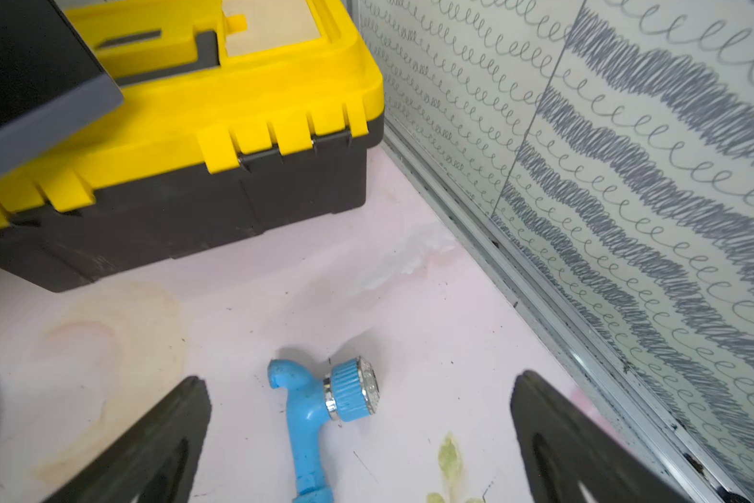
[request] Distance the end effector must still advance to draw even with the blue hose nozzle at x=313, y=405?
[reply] approximately 88 millimetres
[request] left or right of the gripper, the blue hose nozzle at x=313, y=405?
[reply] left
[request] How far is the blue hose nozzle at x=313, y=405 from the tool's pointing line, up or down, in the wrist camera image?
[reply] down by 135 millimetres
